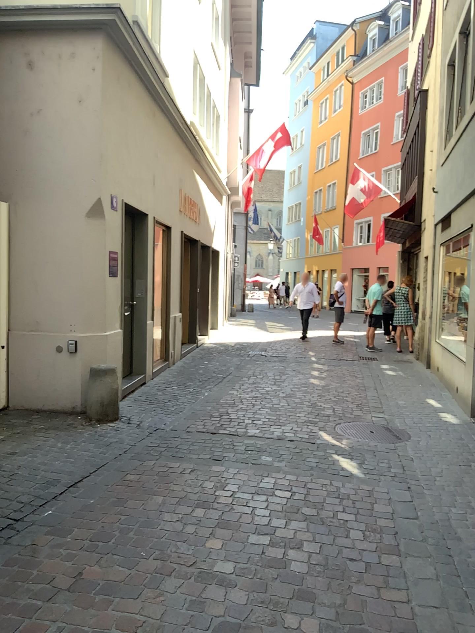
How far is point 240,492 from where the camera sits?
11.8 feet

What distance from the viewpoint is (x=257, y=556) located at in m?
2.75

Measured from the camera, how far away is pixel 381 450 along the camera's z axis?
15.3ft

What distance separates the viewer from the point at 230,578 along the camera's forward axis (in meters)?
2.53

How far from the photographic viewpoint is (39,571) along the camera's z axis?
2.54 m

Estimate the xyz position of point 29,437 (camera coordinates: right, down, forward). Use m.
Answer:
(-1.83, 1.08, 4.65)

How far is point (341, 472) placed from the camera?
160 inches

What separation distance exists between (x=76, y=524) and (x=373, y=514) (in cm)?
180

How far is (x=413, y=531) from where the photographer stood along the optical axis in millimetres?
3127

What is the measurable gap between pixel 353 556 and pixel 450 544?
0.62 metres

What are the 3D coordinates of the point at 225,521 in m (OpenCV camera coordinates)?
(-0.08, 1.22, 3.13)

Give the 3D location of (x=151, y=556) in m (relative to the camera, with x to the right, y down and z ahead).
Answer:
(-0.45, 1.23, 2.69)

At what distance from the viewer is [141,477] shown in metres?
3.78

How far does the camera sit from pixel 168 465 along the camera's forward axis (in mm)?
4066
